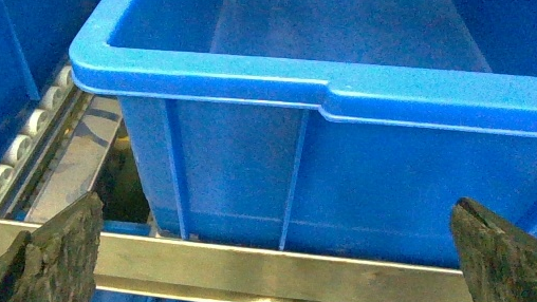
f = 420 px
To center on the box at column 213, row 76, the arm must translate left.
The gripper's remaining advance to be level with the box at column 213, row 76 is 72 mm.
